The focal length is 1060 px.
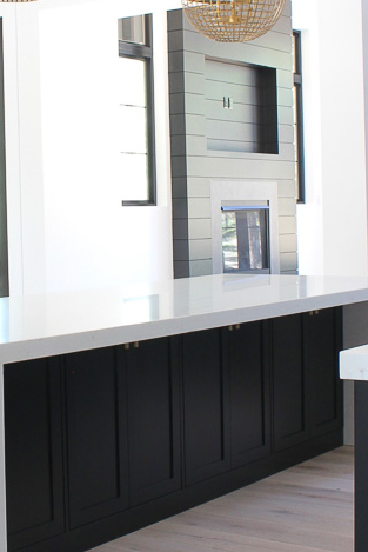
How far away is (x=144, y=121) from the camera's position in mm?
8605

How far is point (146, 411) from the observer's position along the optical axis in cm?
376

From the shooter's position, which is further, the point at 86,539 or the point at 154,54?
the point at 154,54

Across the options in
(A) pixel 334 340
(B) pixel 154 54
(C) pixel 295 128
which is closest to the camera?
(A) pixel 334 340

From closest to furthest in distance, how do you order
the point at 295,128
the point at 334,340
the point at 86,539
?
the point at 86,539, the point at 334,340, the point at 295,128

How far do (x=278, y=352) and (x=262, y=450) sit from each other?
0.42m

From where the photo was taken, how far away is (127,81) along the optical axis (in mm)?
8400

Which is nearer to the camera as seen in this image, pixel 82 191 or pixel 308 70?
pixel 82 191

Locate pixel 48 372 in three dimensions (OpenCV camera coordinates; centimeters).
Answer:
(-42, 30, 330)

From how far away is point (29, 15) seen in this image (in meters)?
7.02

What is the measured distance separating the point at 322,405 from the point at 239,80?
432 cm

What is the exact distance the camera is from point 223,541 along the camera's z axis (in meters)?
3.59

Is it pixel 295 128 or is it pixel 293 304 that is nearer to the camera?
pixel 293 304

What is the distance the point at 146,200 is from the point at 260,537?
5.12 metres

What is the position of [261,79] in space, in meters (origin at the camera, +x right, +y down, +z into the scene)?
(0.65, -1.65, 8.94)

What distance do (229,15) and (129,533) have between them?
214cm

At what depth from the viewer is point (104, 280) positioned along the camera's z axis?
7545mm

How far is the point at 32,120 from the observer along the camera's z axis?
712cm

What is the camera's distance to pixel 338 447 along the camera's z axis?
201 inches

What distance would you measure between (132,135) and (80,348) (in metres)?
5.82

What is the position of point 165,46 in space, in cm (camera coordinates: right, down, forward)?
(-15, -181, 833)

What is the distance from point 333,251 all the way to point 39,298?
252 cm

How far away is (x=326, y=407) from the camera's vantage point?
196 inches
